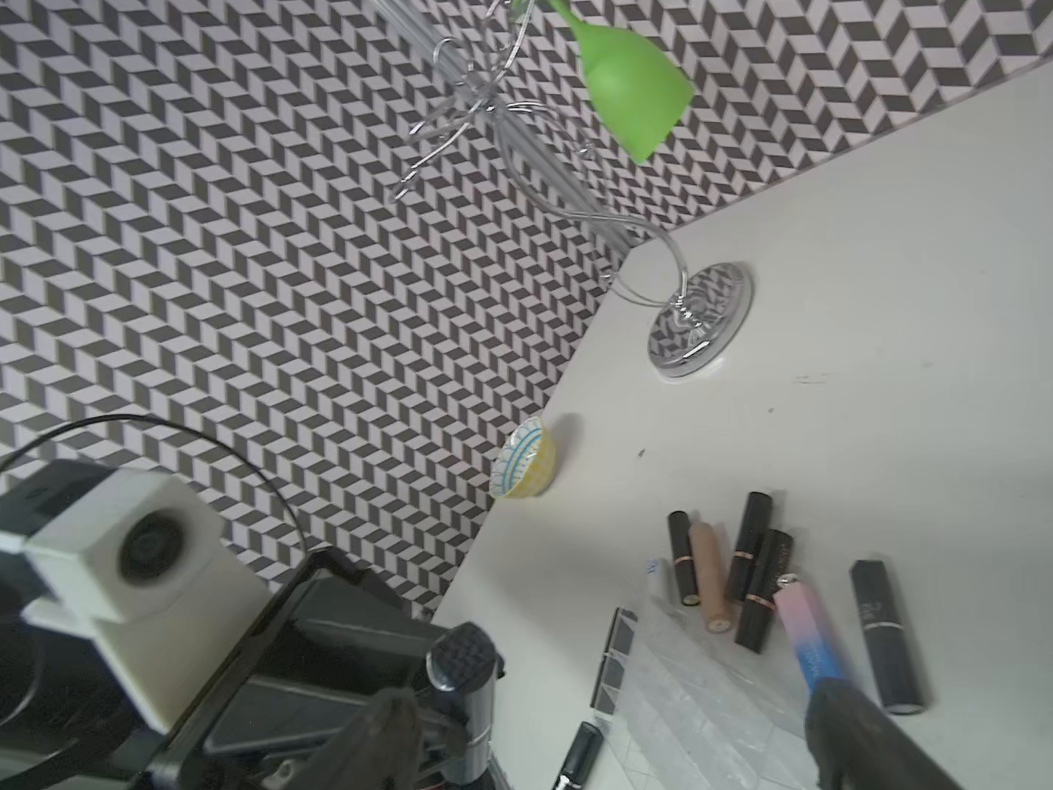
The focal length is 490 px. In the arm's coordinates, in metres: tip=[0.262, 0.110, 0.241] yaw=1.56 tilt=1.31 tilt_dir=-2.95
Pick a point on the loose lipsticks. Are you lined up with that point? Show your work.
Loose lipsticks: pixel (747, 570)
Where the gripper would land if lowered vertically: below the picture
Gap right in the picture: about -0.034 m
Gap up in the picture: about 0.139 m
Picture right, in the arm's axes = (cos(yaw), sin(yaw)) = (cos(1.56), sin(1.56)) = (0.011, 1.000)
Picture up, in the arm's axes = (-sin(yaw), cos(yaw)) = (-1.000, 0.011)
Move = gap right * picture right + gap up * picture up = -0.034 * (0.011, 1.000) + 0.139 * (-1.000, 0.011) = (-0.139, -0.032) m
New position = tip + move = (0.262, 0.110) + (-0.139, -0.032) = (0.123, 0.078) m
Length of the move = sqrt((-0.139)^2 + (-0.032)^2) = 0.143 m
Lined up (within 0.02 m)? 0.143 >= 0.02, so no
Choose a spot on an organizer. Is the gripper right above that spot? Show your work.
Organizer: pixel (702, 693)
Where the gripper would land if lowered vertically: below the picture
Gap right in the picture: about -0.084 m
Gap up in the picture: about 0.078 m
Picture right, in the arm's axes = (cos(yaw), sin(yaw)) = (cos(1.56), sin(1.56)) = (0.011, 1.000)
Picture up, in the arm's axes = (-sin(yaw), cos(yaw)) = (-1.000, 0.011)
Move = gap right * picture right + gap up * picture up = -0.084 * (0.011, 1.000) + 0.078 * (-1.000, 0.011) = (-0.079, -0.083) m
New position = tip + move = (0.262, 0.110) + (-0.079, -0.083) = (0.183, 0.027) m
Length of the move = sqrt((-0.079)^2 + (-0.083)^2) = 0.115 m
Lined up (within 0.02 m)? 0.115 >= 0.02, so no
